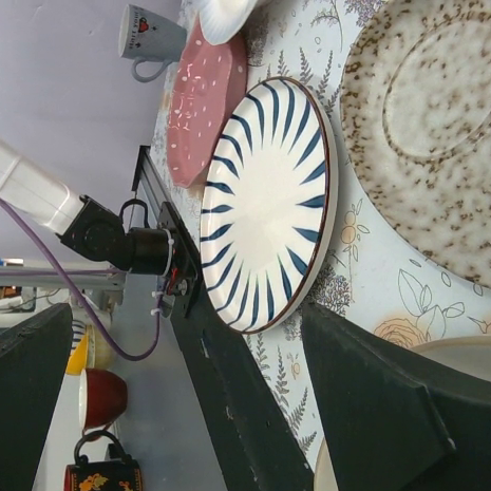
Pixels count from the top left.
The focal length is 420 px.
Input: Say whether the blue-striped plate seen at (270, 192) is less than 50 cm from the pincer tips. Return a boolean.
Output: true
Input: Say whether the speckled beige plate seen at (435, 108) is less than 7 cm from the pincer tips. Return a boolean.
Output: false
